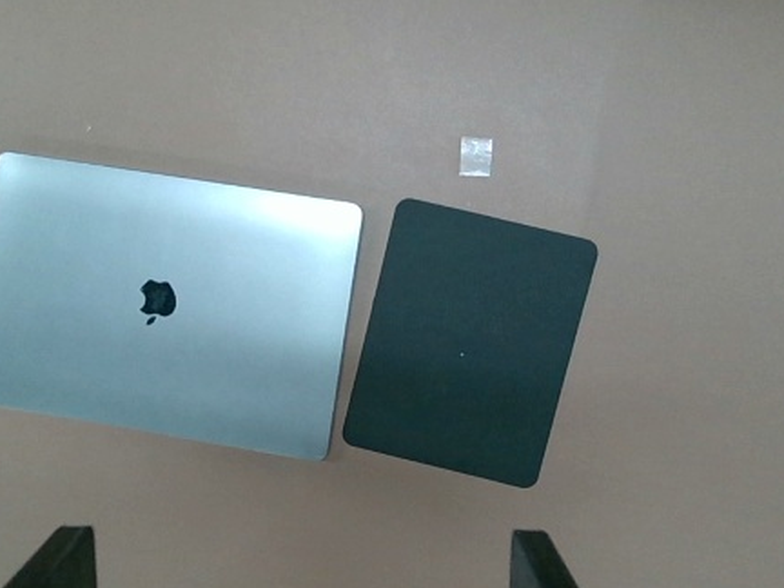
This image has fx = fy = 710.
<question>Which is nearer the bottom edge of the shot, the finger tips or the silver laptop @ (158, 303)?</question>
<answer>The finger tips</answer>
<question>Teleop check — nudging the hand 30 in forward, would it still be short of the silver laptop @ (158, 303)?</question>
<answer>No</answer>
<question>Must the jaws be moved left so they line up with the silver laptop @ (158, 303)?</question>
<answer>Yes</answer>
